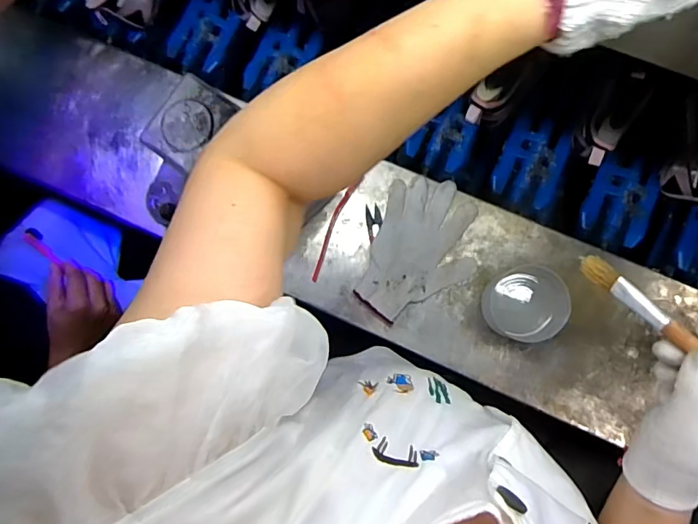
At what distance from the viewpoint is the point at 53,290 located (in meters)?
0.656

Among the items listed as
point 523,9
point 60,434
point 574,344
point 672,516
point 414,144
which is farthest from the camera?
point 414,144

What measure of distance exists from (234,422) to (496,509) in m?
0.138

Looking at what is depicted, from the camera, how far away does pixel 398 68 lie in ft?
0.831

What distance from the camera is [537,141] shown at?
67.3 centimetres

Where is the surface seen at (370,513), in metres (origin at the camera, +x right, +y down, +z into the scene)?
(0.011, 0.119, 0.213)

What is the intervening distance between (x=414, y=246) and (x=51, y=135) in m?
0.615

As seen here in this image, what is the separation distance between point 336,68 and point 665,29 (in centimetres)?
24.9

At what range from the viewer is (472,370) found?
62.0 cm

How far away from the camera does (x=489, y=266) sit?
63.1 cm

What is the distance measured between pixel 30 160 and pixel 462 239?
721 millimetres

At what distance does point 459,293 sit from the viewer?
2.067ft

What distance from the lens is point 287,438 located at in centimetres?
23.4

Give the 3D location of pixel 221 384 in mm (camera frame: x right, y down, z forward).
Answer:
(-49, 47, 177)

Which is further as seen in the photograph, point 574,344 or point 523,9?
point 574,344

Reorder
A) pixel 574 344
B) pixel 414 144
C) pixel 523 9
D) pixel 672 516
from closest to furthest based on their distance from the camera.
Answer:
pixel 523 9 → pixel 672 516 → pixel 574 344 → pixel 414 144

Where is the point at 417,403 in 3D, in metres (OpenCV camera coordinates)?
(0.049, 0.099, 0.315)

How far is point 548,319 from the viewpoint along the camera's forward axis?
22.70 inches

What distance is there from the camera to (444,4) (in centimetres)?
25.1

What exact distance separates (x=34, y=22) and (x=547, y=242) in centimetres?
90.3

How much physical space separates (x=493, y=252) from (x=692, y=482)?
391 mm

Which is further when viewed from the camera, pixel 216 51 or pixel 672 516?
pixel 216 51
